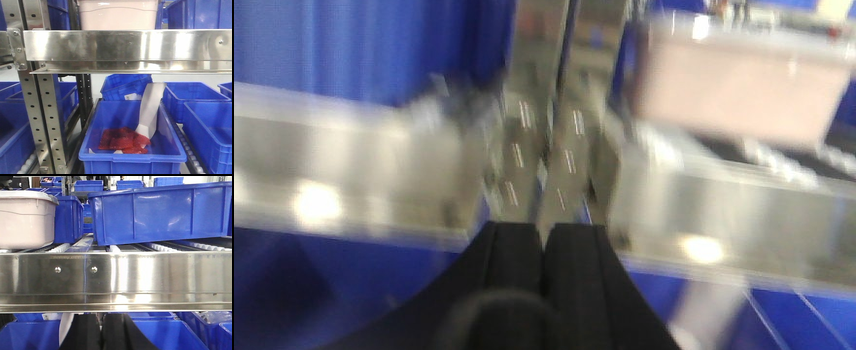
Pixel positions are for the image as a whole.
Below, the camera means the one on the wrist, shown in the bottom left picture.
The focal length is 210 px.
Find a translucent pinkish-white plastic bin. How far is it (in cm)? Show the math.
Location: (7, 219)
Endpoints: (9, 190), (10, 249)
Size in the image = √((10 - 9)² + (249 - 190)²) = 59 px
Actual size ≈ 15.3 cm
Depth = focal length × actual size / size in the image = 210 × 15.3 / 59 = 54.5 cm
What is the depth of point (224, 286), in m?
0.34
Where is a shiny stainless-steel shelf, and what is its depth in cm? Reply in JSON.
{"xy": [132, 280], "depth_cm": 33.6}
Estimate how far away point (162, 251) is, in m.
0.62
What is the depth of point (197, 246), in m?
0.71
